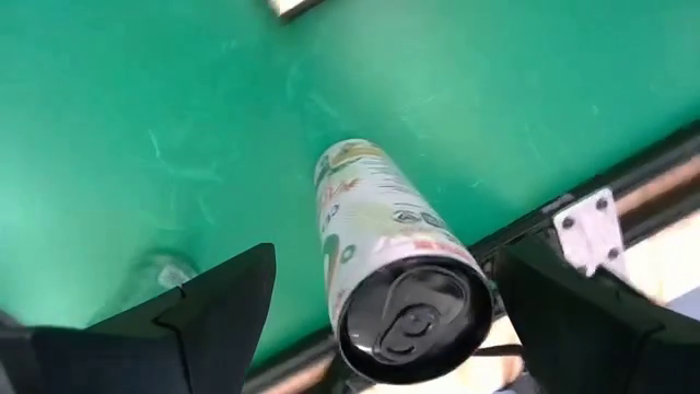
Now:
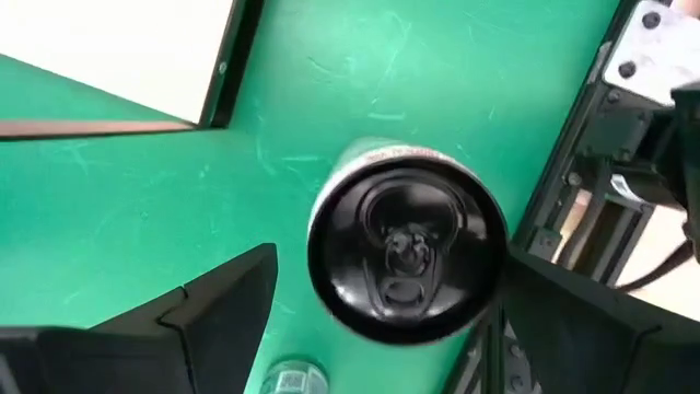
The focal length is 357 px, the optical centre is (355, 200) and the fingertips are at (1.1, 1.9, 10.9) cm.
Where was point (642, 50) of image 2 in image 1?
[583, 218]
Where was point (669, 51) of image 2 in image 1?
[594, 231]
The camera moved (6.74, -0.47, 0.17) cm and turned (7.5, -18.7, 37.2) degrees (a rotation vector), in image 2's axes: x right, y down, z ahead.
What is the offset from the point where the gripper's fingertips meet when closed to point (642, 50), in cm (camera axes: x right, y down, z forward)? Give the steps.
Match in image 1: (583, 218)
Lens distortion: small
Without the rotation = (583, 218) rotated by (-7.5, 18.7, -37.2) degrees = (749, 45)
Disparity in x = 749 − 642 = 107 px
Pixels from centre = 749 − 355 = 394 px
Depth = (focal length × move right − pixels from centre × move ahead) / disparity = (357 × 6.74 − 394 × 0.17) / 107 = (2406.18 − 66.98) / 107 = 2339.2 / 107 = 21.9 cm
Right of the camera ≈ 17.9 cm
Down from the camera ≈ -9.3 cm
From the fingertips = (right, down, depth) − fingertips = (17.9, -9.3, 21.9) − (1.1, 1.9, 10.9) = (16.8, -11.2, 11.0) cm
Would closing now pinch that exact spot? no
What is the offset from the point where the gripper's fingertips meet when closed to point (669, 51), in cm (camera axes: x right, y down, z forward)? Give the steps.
Match in image 1: (594, 231)
Lens distortion: small
Without the rotation = (594, 231) rotated by (-7.5, 18.7, -37.2) degrees = (778, 46)
Disparity in x = 778 − 669 = 109 px
Pixels from centre = 778 − 355 = 423 px
Depth = (focal length × move right − pixels from centre × move ahead) / disparity = (357 × 6.74 − 423 × 0.17) / 109 = (2406.18 − 71.91) / 109 = 2334.27 / 109 = 21.4 cm
Right of the camera ≈ 19.1 cm
Down from the camera ≈ -9.1 cm
From the fingertips = (right, down, depth) − fingertips = (19.1, -9.1, 21.4) − (1.1, 1.9, 10.9) = (18.0, -11.0, 10.5) cm
Would closing now pinch that exact spot? no
